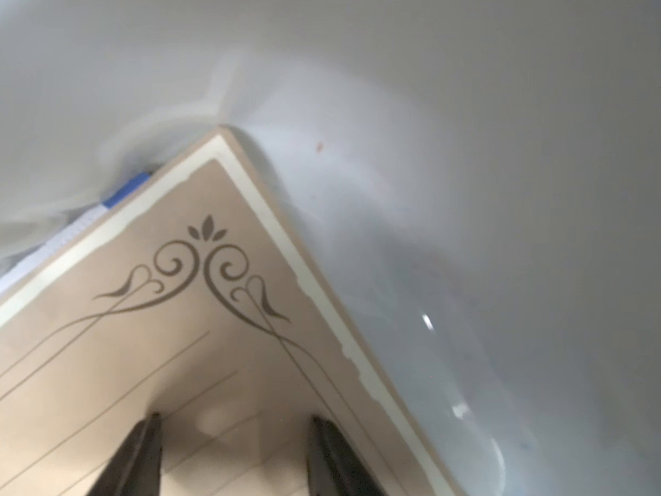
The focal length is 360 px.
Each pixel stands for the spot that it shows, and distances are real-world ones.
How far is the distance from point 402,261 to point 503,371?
0.122ft

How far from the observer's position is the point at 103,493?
59mm

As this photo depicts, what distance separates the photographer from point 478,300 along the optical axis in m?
0.100

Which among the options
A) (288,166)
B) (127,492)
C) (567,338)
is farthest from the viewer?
(567,338)

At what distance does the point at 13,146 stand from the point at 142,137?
0.030 metres

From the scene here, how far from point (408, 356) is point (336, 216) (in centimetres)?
3.8

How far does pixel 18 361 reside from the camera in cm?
7.4

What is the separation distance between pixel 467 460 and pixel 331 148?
3.32 inches

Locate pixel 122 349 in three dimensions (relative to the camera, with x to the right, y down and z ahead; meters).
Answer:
(-0.051, 0.023, 0.080)

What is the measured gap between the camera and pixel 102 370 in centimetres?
8.0

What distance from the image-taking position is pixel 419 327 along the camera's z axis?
9.8 cm

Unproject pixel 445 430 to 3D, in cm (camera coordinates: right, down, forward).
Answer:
(2.8, 4.4, 10.6)

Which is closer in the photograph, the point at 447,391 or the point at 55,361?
the point at 55,361

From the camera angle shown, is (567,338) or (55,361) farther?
(567,338)

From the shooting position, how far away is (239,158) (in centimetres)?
8.0

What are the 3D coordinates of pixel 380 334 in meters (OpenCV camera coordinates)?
(0.011, 0.019, 0.096)

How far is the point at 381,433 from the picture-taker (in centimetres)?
10.2

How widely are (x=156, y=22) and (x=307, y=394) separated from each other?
0.089m

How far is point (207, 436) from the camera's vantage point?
90 millimetres

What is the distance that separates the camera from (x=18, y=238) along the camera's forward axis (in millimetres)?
71

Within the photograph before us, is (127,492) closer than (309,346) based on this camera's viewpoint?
Yes

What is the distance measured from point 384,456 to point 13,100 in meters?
0.121

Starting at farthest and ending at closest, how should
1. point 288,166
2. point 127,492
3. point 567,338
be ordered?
point 567,338 → point 288,166 → point 127,492
